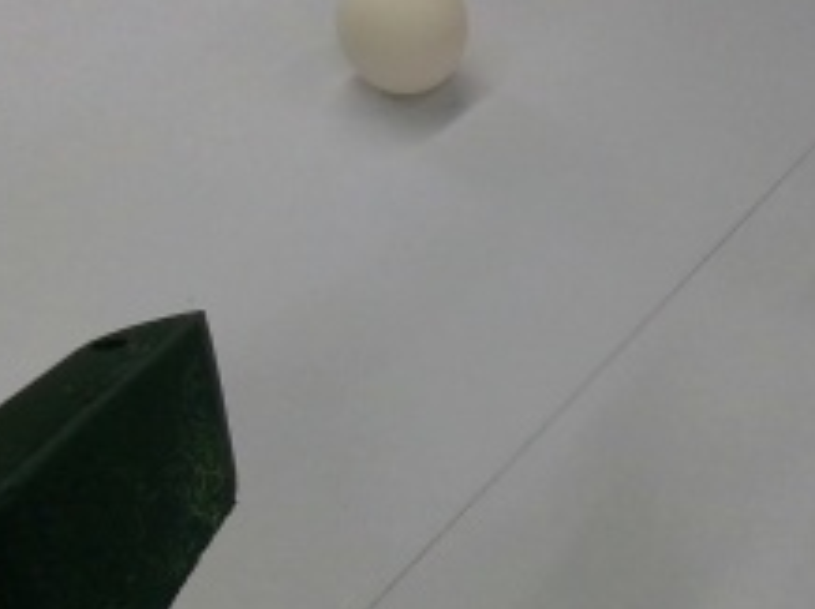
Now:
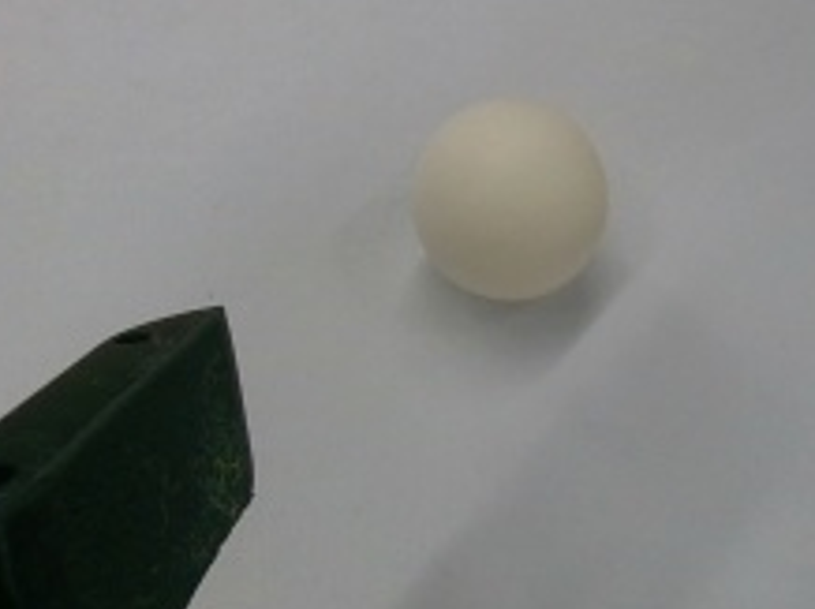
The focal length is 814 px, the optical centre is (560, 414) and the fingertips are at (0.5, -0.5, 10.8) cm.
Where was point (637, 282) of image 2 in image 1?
[499, 95]
